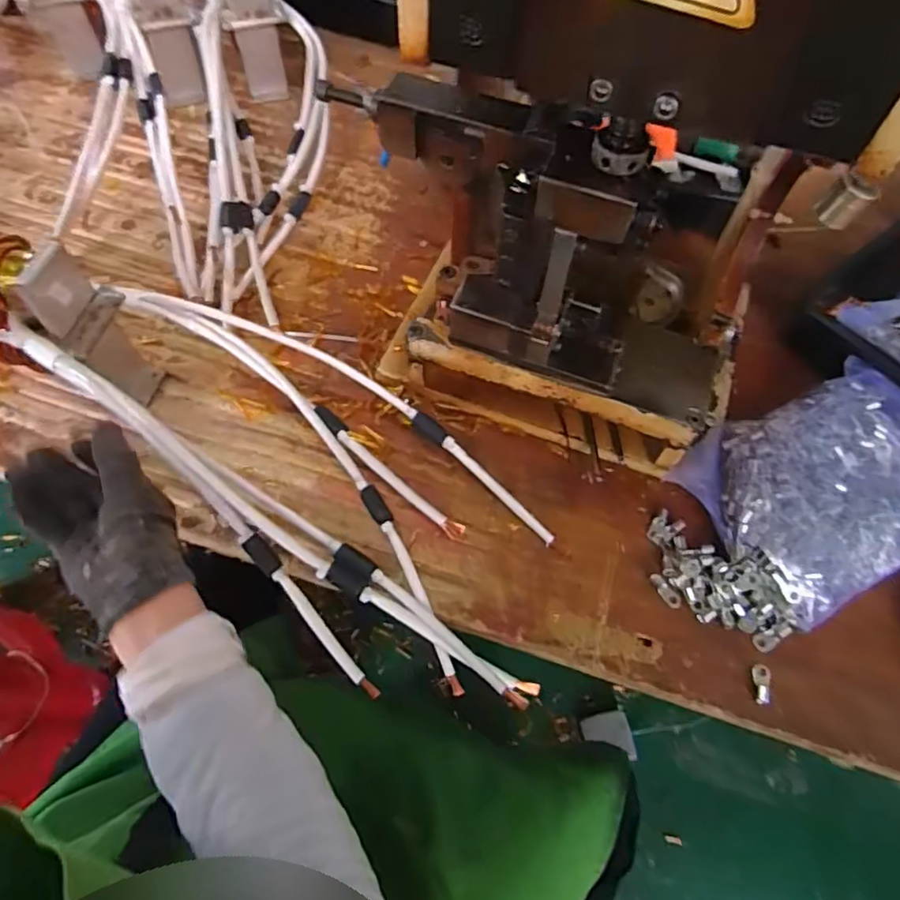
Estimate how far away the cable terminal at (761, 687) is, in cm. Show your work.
Opposite edges: (759, 663), (766, 705)
True size ≈ 3.1 cm
Size in pixels = sqrt((766 - 759)^2 + (705 - 663)^2) = 43 px
Focal length ≈ 590 px
Distance = focal length * true size / size in pixels = 590 * 3.1 / 43 = 42.5 cm
